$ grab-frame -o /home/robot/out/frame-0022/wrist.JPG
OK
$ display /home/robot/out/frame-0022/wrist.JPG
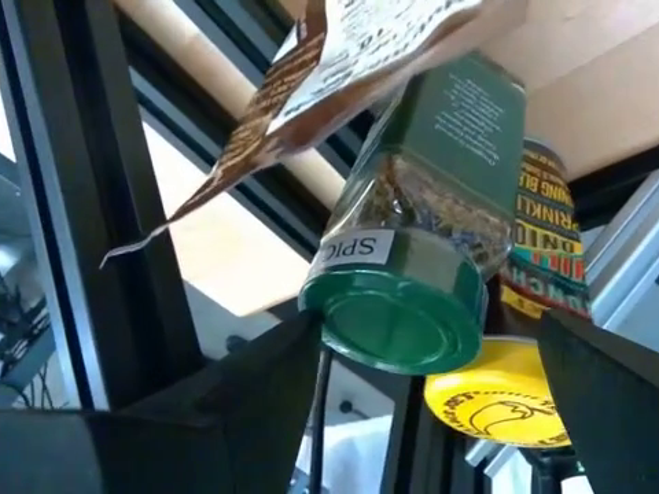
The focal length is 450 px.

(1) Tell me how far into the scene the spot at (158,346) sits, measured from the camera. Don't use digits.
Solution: ten centimetres
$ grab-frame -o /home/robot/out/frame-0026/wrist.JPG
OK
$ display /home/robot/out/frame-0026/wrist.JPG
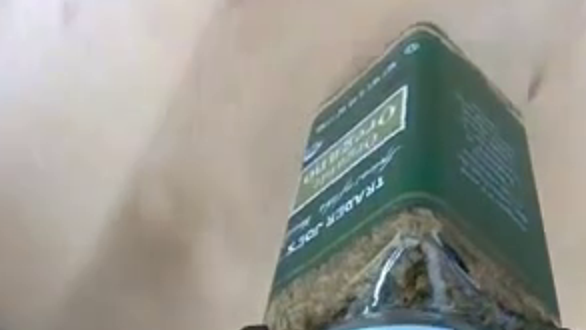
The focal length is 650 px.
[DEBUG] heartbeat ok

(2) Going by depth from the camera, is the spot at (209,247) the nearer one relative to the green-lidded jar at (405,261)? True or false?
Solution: false
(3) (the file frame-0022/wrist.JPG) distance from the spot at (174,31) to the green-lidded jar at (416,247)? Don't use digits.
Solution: fourteen centimetres
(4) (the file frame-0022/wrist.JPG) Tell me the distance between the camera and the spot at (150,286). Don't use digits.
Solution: ten centimetres
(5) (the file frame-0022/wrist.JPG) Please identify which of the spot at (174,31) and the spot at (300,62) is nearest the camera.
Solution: the spot at (300,62)
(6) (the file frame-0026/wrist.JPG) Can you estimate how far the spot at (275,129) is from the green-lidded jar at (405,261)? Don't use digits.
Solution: ten centimetres
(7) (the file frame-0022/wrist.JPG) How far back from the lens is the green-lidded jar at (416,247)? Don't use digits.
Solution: ten centimetres
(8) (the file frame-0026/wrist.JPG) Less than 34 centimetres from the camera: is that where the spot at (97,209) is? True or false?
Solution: true
